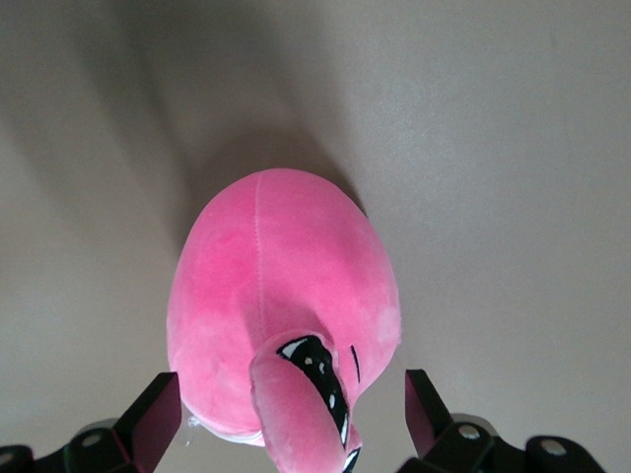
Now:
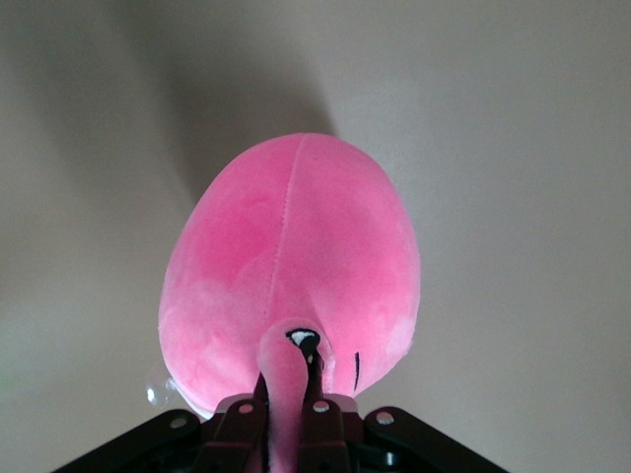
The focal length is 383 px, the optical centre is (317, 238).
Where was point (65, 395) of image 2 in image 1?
[50, 431]
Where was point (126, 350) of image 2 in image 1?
[123, 386]
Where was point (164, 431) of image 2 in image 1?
on the gripper
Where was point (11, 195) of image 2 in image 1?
out of view
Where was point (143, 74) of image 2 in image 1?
[132, 20]
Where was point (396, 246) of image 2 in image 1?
moved
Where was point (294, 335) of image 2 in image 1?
moved
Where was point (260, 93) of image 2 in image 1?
[313, 56]
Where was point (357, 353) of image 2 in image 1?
moved
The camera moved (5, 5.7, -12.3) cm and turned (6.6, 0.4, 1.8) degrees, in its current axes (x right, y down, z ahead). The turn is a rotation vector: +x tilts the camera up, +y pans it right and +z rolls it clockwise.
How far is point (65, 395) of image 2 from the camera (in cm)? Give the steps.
In image 1: (50, 431)
Lens distortion: small
With the camera's turn undone = (50, 431) rotated by (-6.6, -0.4, -1.8) degrees = (34, 500)
Disparity in y = 500 - 395 = 105 px
Pixels from centre = 500 - 238 = 262 px
Depth = (focal length · move down - pixels from centre · move ahead) / disparity = (383 · 5.7 - 262 · (-12.3)) / 105 = (2183.1 - (-3222.6)) / 105 = 5405.7 / 105 = 51.5 cm
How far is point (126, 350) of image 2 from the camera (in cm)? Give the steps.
In image 1: (123, 386)
Lens distortion: small
With the camera's turn undone = (123, 386) rotated by (-6.6, -0.4, -1.8) degrees = (115, 447)
Disparity in y = 447 - 350 = 97 px
Pixels from centre = 447 - 238 = 209 px
Depth = (focal length · move down - pixels from centre · move ahead) / disparity = (383 · 5.7 - 209 · (-12.3)) / 97 = (2183.1 - (-2570.7)) / 97 = 4753.8 / 97 = 49.0 cm
